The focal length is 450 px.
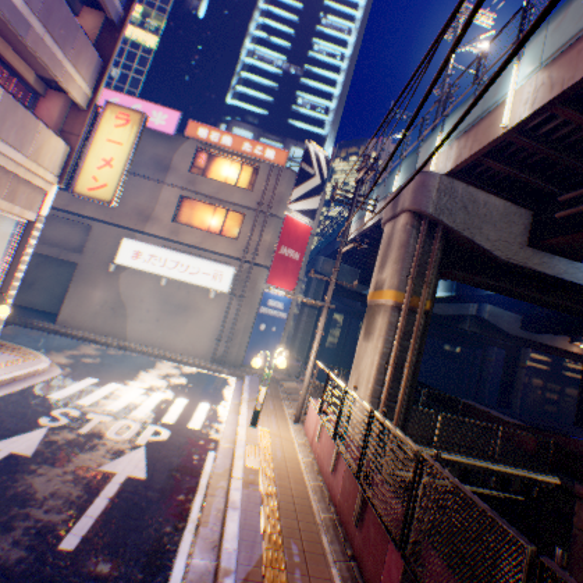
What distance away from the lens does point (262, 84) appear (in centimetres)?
5429

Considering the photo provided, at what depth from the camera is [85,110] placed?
15.3 meters

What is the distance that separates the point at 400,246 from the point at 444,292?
20.7 m

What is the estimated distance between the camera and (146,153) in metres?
25.5

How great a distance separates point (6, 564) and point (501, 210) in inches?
575

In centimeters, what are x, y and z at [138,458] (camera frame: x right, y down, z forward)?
(-312, 342, 1028)

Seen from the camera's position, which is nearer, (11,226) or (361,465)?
(361,465)

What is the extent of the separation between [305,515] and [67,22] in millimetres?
13855

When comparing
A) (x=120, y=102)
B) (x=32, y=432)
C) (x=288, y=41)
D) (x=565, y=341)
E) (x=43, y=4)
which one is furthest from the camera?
(x=288, y=41)

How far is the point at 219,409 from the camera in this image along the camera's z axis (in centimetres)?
1611

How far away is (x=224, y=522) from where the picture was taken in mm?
8069

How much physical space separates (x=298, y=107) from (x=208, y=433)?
49673 mm

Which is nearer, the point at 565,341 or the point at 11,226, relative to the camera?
the point at 11,226

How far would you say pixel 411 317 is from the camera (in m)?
14.6

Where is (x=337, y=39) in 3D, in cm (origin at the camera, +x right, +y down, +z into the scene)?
(614, -3341, 5516)

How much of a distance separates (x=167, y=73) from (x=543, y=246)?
171 feet

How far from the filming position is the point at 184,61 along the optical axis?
176 ft

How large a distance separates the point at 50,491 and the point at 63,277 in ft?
78.3

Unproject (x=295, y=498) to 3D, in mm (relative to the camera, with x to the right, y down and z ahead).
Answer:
(163, 4061, 9462)

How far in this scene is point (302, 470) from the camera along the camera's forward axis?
11.2 m

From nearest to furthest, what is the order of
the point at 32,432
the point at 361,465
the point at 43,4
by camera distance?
the point at 361,465 < the point at 32,432 < the point at 43,4

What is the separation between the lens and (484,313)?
4117 cm
